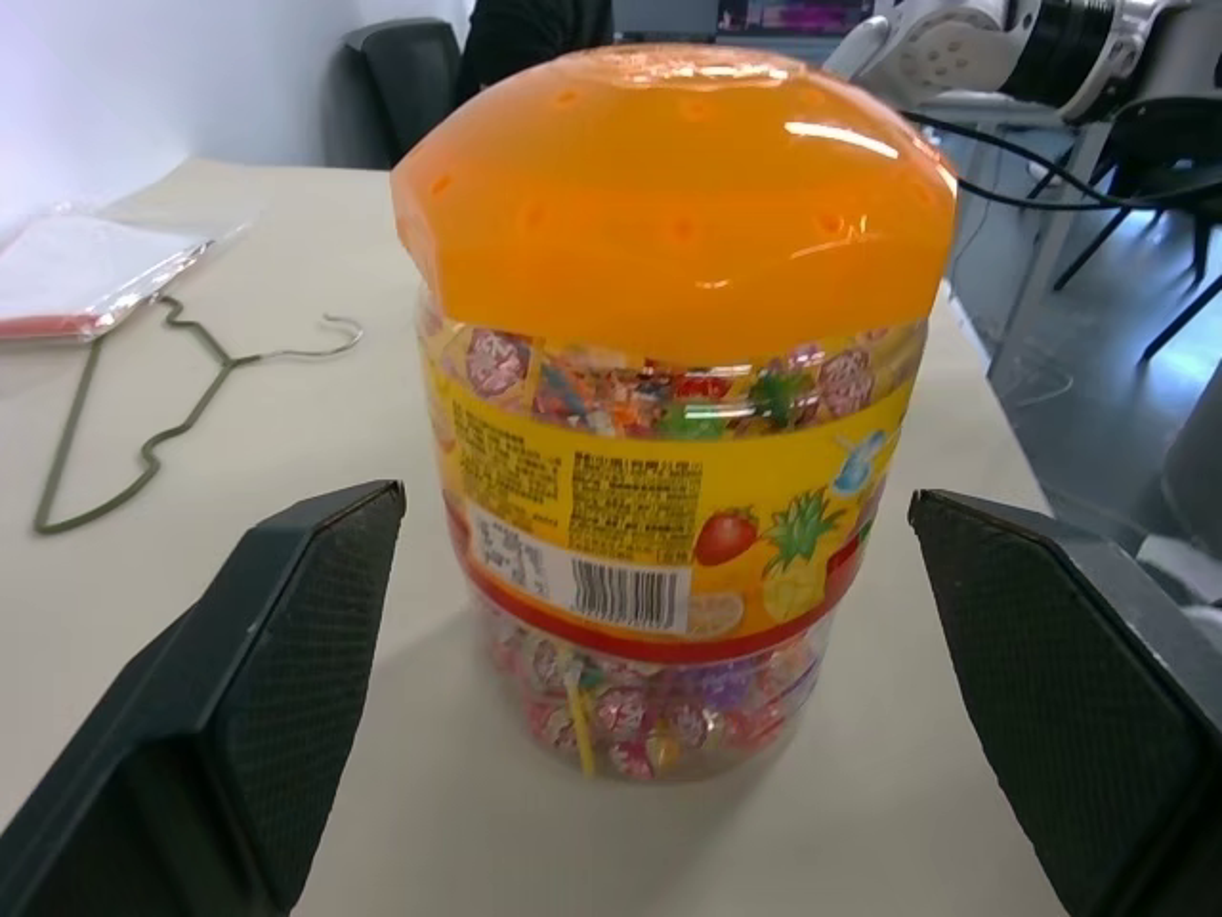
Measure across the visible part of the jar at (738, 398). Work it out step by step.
Real span ≈ 11.7 cm
Endpoints: (437, 449), (917, 368)
Span in the image = √((917 - 437)² + (449 - 368)²) = 487 px
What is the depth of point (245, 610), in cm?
6.4
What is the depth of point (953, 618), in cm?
9.3
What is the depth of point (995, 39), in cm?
39.9
